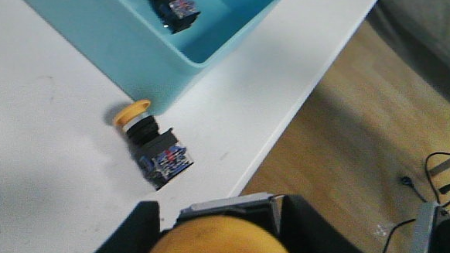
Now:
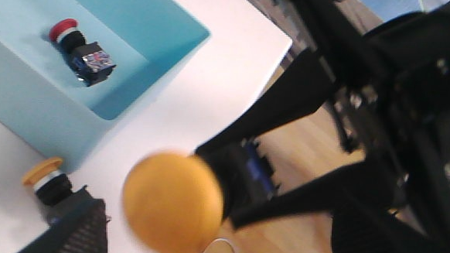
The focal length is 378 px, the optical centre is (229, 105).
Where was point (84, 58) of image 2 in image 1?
[171, 4]
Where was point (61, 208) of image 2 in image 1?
[148, 148]
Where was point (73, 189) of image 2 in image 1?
[160, 131]
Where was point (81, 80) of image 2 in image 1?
[167, 26]
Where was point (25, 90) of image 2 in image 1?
[119, 33]
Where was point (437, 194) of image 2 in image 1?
out of view
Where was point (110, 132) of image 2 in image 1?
[197, 79]
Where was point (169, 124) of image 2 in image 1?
[250, 75]
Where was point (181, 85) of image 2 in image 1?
[262, 36]
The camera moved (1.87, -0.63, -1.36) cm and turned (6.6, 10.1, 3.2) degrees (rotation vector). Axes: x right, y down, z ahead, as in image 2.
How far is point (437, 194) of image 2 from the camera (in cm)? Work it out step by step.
Match in image 1: out of view, so can't triangulate
Estimated depth ~ 15.5 cm
